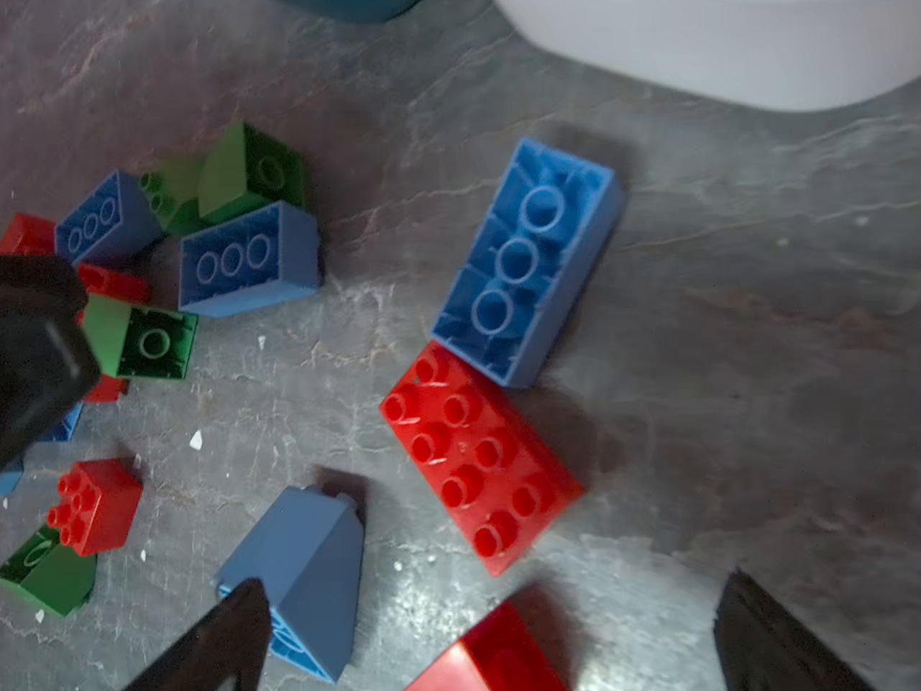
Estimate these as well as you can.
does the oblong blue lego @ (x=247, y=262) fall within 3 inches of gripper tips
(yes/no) no
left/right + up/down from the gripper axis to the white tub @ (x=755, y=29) right: 56 millimetres and up: 95 millimetres
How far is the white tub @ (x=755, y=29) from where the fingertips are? 122 millimetres
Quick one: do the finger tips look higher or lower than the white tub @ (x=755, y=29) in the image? lower
